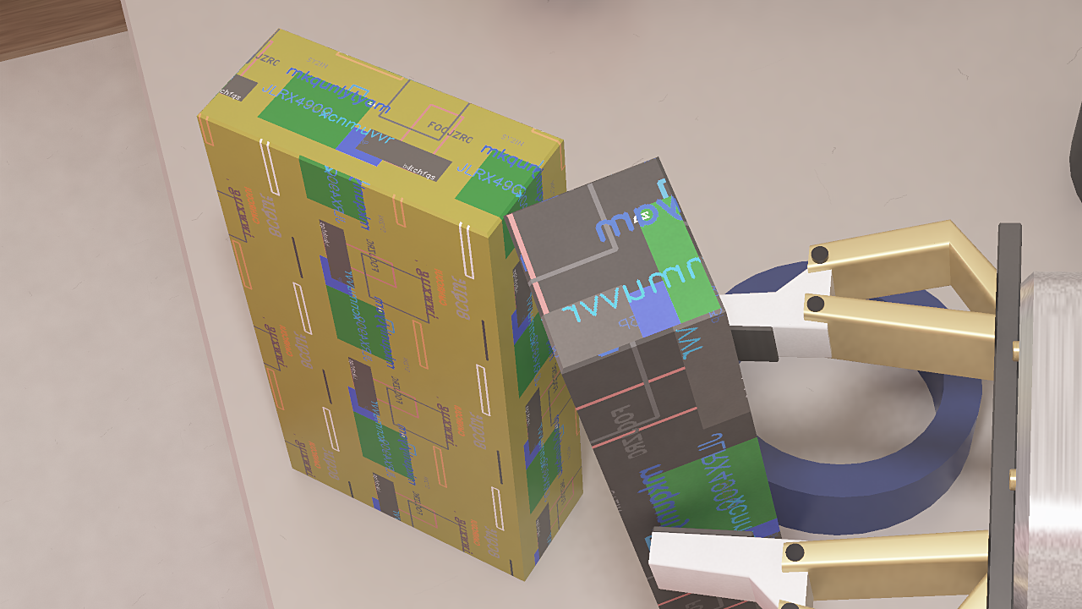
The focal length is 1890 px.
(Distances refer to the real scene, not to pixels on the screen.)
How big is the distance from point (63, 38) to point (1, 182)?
20.1cm

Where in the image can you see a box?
[647,360]

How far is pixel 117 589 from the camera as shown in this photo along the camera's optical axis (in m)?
1.62

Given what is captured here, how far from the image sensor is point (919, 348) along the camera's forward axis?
0.48 metres

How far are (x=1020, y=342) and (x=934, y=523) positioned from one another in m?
0.21

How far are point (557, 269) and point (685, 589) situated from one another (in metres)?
0.10

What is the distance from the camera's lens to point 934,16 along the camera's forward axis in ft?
2.62

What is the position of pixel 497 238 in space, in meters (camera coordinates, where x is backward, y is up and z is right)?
(-0.504, 0.018, -0.012)

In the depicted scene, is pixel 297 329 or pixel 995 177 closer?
pixel 297 329

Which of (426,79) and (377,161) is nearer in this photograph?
(377,161)

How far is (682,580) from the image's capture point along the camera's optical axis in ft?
1.53

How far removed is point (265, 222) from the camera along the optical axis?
0.55m

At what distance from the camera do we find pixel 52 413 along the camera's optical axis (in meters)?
1.74

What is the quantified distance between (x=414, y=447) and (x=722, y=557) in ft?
0.57

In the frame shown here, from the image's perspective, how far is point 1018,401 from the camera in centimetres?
44.4

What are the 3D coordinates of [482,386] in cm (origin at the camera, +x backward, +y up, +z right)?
(-55.7, -2.4, -1.7)

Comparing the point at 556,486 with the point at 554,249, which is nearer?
the point at 554,249

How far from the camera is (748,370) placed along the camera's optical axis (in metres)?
0.69
